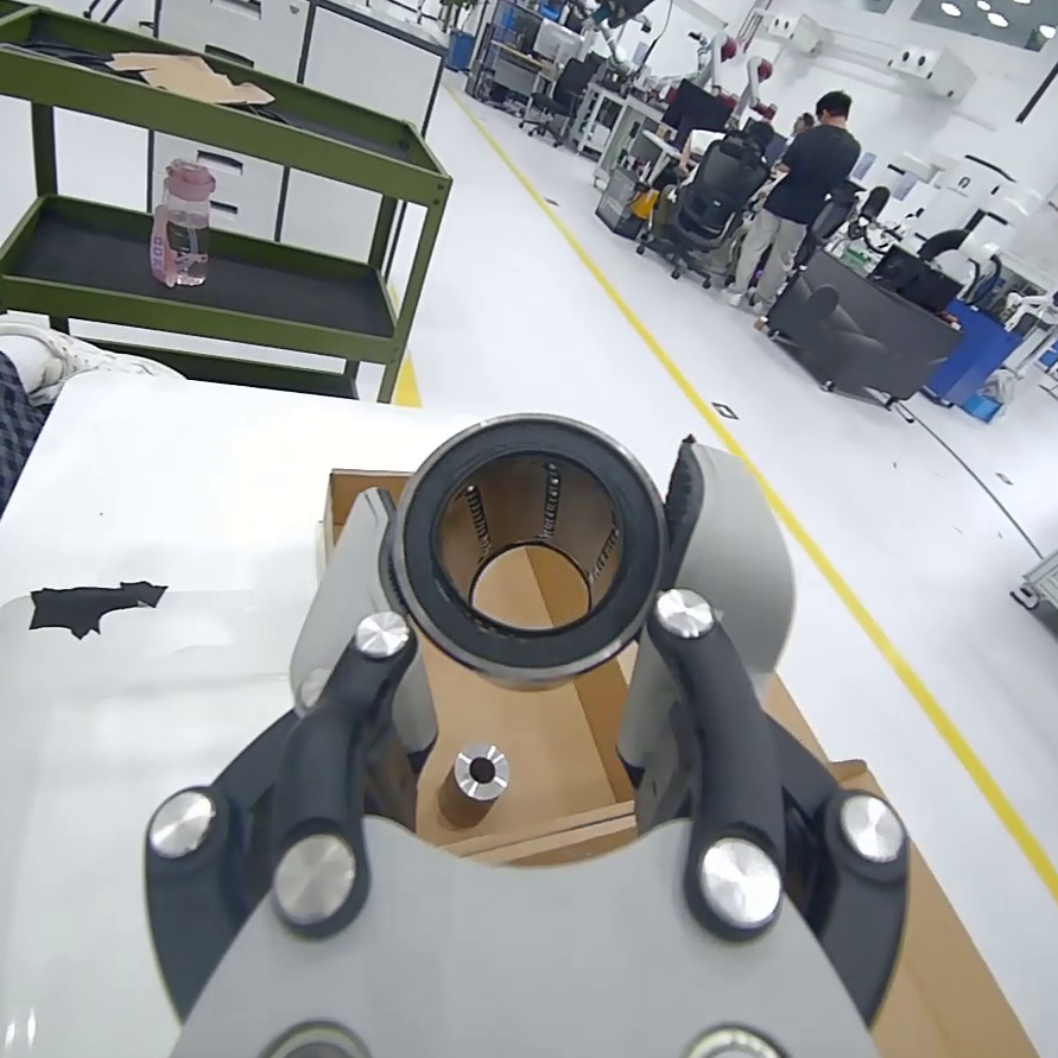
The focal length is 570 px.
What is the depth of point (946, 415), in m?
3.765
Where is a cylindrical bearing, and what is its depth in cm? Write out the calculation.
Location: (474, 785)
Opposite edges: (446, 819), (499, 749)
Size in the image = √((499 - 446)² + (819 - 749)²) = 88 px
Real size ≈ 6.2 cm
Distance from the camera = focal length × real size / size in the image = 570 × 6.2 / 88 = 40.2 cm
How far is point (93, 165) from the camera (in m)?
1.970
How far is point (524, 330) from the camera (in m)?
2.313
